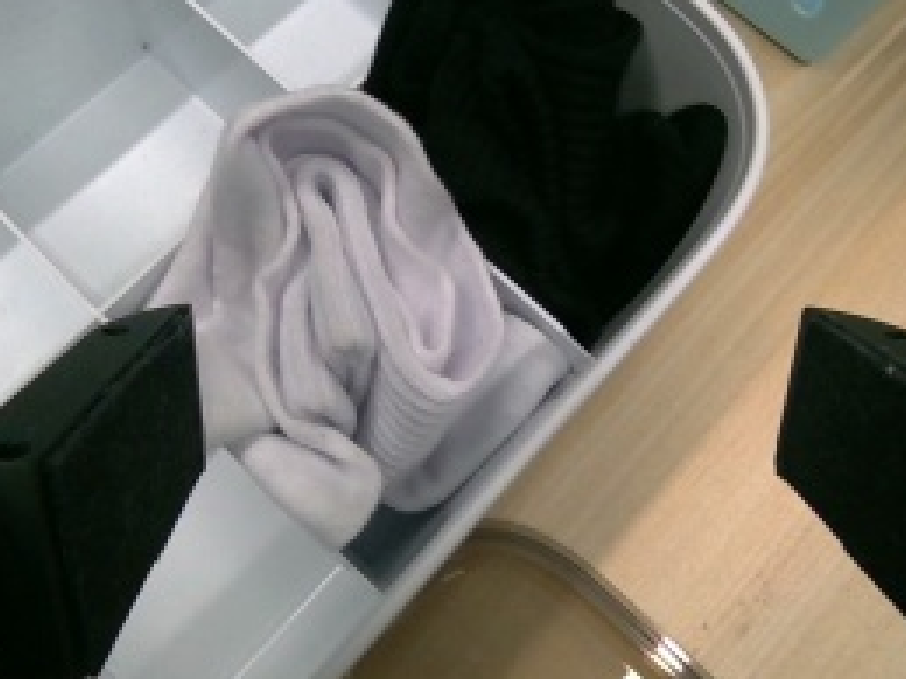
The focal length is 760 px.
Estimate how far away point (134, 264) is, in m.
0.207
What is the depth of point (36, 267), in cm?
20.6
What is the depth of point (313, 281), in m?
0.142
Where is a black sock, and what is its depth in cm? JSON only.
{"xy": [540, 124], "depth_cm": 14.5}
